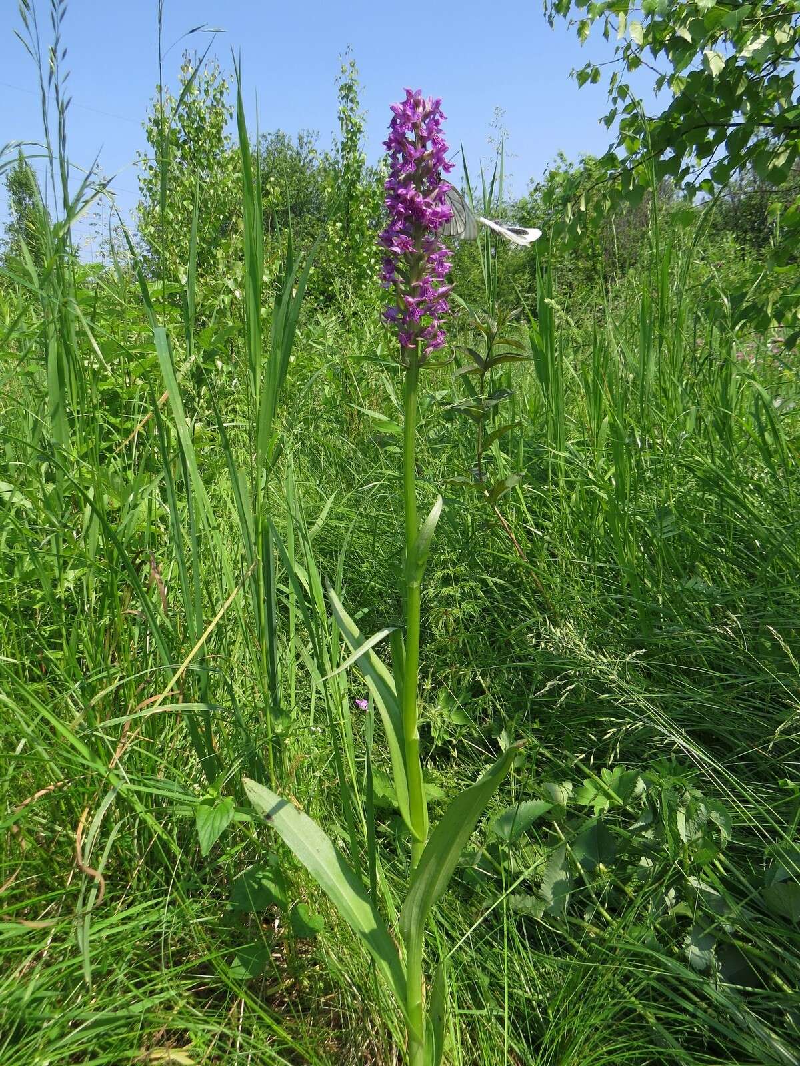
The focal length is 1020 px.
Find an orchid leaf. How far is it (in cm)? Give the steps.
Location: (332, 879)
Opposite edges: (247, 777), (405, 995)
Apparent span = √((405 - 247)² + (995 - 777)²) = 269 px
Real span ≈ 10.9 cm
Distance from the camera = focal length × real span / apparent span = 1020 × 10.9 / 269 = 41.3 cm
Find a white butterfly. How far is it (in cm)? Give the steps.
Location: (472, 220)
Opposite edges: (451, 216), (537, 240)
Apparent span = √((537 - 451)² + (240 - 216)²) = 89 px
Real span ≈ 4.5 cm
Distance from the camera = focal length × real span / apparent span = 1020 × 4.5 / 89 = 51.6 cm
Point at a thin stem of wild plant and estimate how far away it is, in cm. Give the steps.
Location: (411, 618)
Opposite edges: (411, 350), (415, 866)
Apparent span = √((415 - 411)² + (866 - 350)²) = 516 px
Real span ≈ 21.9 cm
Distance from the camera = focal length × real span / apparent span = 1020 × 21.9 / 516 = 43.3 cm
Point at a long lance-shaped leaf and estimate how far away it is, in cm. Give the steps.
Location: (381, 698)
Opposite edges: (332, 589), (409, 829)
Apparent span = √((409 - 332)² + (829 - 589)²) = 252 px
Real span ≈ 11.0 cm
Distance from the camera = focal length × real span / apparent span = 1020 × 11.0 / 252 = 44.5 cm
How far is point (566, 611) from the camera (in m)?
0.629
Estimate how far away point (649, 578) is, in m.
0.636
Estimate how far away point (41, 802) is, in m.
0.464
